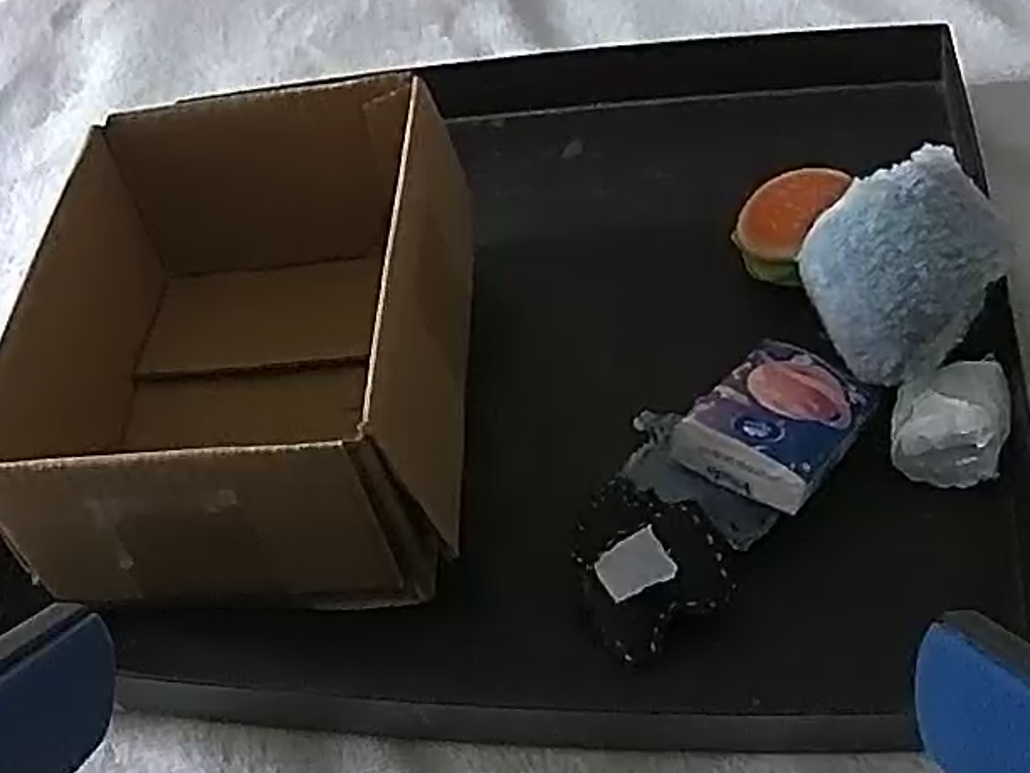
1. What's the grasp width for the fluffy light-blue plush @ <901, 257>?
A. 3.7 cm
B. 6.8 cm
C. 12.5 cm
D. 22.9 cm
B
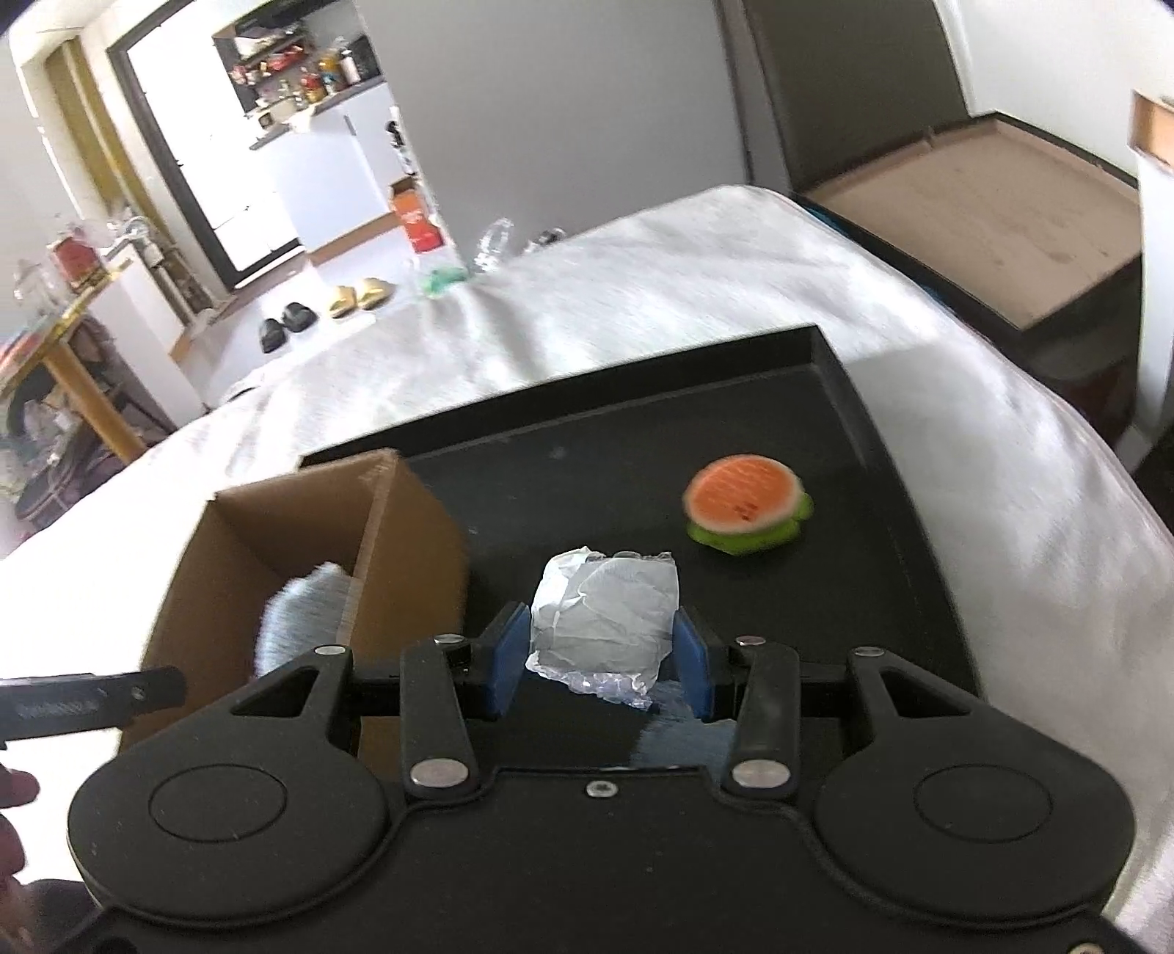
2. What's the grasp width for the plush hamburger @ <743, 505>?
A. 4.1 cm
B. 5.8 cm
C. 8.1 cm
B
